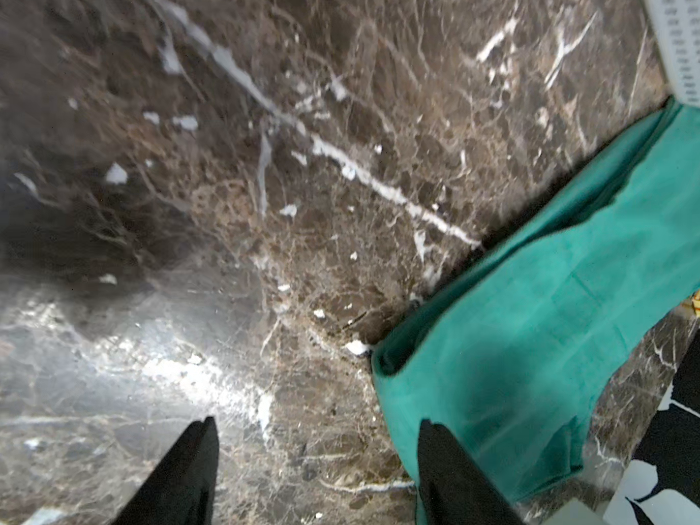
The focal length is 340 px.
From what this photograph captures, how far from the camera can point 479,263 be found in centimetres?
23.2

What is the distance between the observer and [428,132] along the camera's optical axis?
0.626ft

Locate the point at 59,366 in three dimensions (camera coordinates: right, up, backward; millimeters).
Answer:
(-108, -36, -121)

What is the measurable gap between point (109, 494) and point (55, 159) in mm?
129

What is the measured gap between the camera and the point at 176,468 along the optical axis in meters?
0.076

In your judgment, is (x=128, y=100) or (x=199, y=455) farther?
(x=128, y=100)

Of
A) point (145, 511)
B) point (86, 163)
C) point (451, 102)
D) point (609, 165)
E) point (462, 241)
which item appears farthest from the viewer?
point (609, 165)

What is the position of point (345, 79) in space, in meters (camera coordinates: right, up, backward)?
(-0.002, 0.079, -0.155)

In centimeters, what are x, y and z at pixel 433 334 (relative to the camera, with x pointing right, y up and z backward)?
(5.0, -4.0, -21.2)

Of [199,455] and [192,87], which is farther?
[192,87]

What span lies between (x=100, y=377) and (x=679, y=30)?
0.435 metres

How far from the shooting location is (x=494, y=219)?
0.241 metres

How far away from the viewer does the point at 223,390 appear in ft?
0.525

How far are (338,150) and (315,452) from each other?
0.160 metres

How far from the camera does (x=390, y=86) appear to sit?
17.0 centimetres

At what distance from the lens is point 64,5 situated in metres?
0.097

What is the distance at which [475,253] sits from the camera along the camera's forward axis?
0.783ft

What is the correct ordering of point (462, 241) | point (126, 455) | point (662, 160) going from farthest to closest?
point (662, 160) > point (462, 241) > point (126, 455)

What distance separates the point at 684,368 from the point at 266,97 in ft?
2.673

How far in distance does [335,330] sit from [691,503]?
2.383 ft

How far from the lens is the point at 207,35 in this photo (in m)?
0.120

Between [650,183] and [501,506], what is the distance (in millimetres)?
346

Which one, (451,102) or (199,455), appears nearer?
(199,455)
